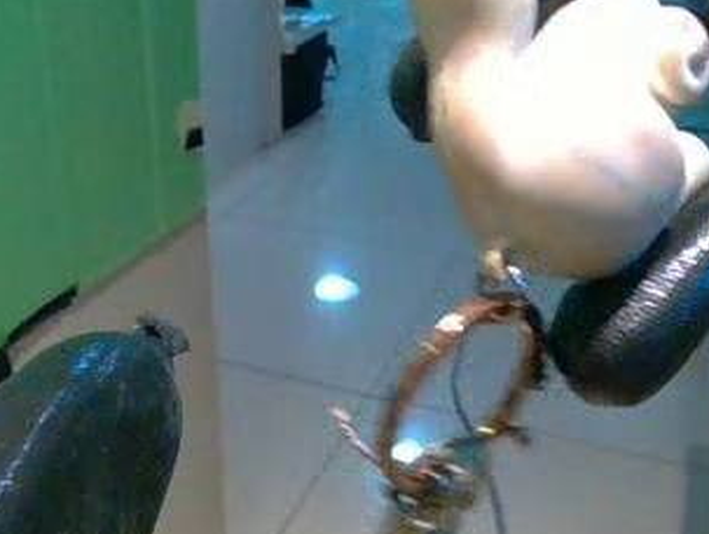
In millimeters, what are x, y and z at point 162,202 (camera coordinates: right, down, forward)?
(-157, -52, 805)

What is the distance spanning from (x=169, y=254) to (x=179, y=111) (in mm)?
123

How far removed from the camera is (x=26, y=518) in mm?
68

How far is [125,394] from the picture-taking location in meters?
0.09

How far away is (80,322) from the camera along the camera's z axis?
28.56 inches

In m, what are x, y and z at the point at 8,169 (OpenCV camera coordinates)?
(-0.216, -0.060, 0.616)

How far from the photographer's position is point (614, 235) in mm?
109

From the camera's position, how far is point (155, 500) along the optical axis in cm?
9.5

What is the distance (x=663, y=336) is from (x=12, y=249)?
58.2cm

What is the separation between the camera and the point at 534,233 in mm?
109

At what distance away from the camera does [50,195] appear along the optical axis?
2.166 ft

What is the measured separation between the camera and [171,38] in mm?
764

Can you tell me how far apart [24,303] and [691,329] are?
1.978 ft
